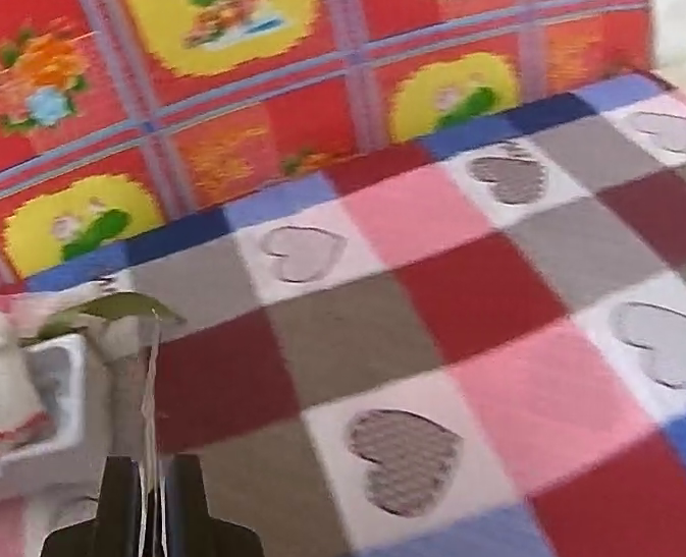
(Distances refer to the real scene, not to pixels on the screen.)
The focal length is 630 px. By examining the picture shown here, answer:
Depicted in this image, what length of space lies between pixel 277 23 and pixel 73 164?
0.155 m

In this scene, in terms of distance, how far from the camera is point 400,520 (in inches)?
7.87

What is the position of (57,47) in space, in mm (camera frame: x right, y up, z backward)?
(-156, 137, -318)

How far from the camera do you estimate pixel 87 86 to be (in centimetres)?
33.9

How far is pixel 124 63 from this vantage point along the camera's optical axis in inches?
13.36

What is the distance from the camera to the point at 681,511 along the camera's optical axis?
0.179m

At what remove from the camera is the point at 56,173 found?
363 mm

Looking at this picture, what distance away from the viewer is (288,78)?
0.379m

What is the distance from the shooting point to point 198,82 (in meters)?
0.362

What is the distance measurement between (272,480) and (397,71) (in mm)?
283

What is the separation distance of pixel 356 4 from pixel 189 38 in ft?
0.345

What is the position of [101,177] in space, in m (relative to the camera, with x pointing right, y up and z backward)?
(-0.151, 0.066, -0.375)

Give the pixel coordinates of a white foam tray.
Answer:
(60, 407)

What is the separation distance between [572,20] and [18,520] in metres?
0.464

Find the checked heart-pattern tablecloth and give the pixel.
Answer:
(511, 364)

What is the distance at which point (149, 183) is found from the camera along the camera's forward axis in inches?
15.33

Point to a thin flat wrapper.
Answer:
[152,413]
